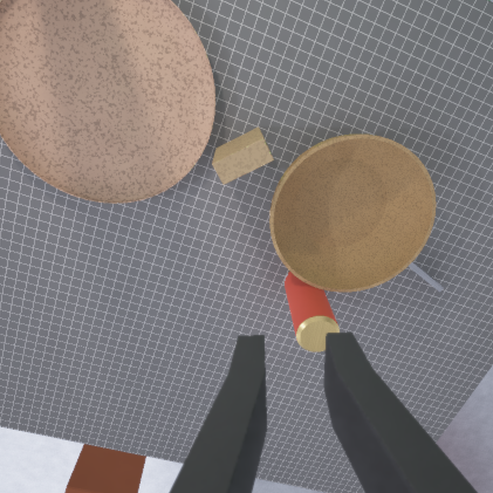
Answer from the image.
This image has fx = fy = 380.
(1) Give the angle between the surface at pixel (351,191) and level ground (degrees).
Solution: 0
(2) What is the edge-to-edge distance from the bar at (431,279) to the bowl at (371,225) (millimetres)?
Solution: 28
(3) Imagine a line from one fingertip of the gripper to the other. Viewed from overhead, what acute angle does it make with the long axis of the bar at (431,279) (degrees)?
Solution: 41
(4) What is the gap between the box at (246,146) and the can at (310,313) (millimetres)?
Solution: 182
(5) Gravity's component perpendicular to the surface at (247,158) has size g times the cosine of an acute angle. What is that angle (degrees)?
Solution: 0
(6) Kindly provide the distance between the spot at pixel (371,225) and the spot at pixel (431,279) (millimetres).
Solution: 128
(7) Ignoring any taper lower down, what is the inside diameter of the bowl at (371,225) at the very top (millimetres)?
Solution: 202
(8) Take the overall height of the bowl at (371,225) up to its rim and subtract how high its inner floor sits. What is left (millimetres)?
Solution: 60
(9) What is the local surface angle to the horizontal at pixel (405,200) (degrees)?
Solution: 47
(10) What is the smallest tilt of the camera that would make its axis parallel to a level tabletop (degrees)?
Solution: 65
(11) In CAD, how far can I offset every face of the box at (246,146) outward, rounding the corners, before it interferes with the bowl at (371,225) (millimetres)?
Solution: 28
